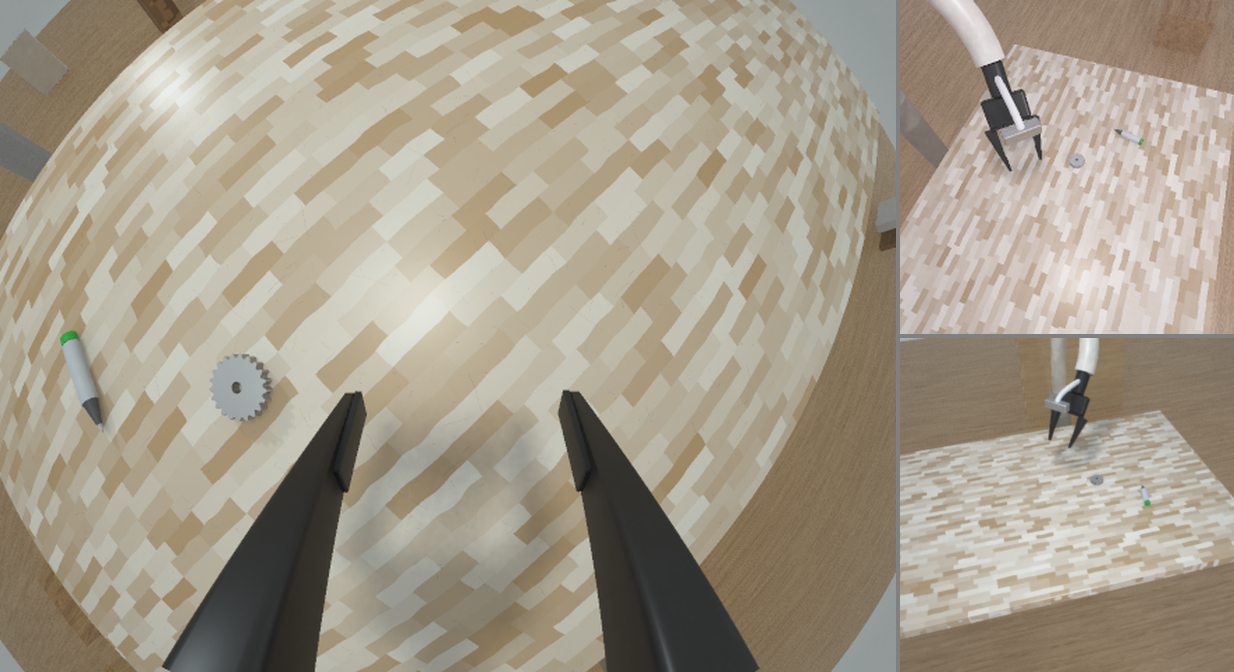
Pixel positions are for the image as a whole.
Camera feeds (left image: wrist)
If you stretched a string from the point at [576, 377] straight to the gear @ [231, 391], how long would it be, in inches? Approximately 8.5 in.
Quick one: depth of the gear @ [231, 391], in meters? Approximately 0.209 m.
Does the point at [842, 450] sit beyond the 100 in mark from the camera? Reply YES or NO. NO.
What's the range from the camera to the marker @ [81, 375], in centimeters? Approximately 19.9 cm.
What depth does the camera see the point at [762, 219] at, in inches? Approximately 9.8 in.
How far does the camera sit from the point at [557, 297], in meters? Approximately 0.234 m.
